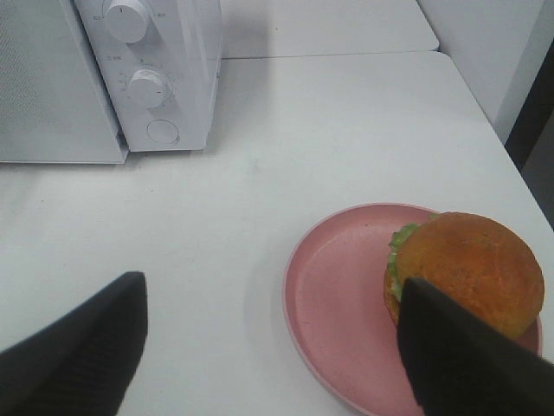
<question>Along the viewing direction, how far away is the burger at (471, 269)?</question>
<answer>Approximately 300 millimeters.</answer>
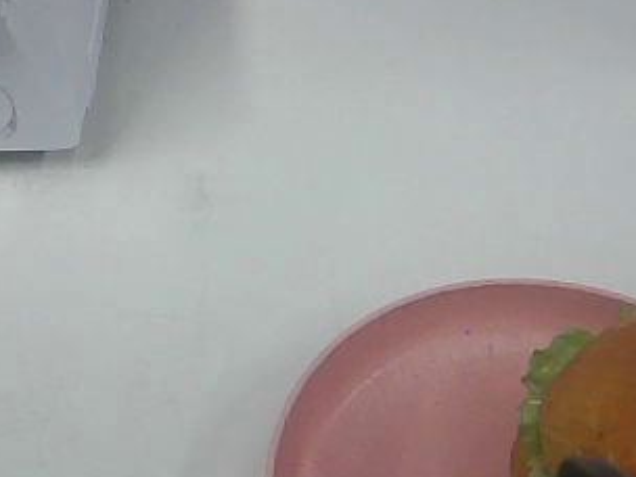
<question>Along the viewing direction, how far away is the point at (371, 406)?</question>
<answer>Approximately 422 millimeters.</answer>
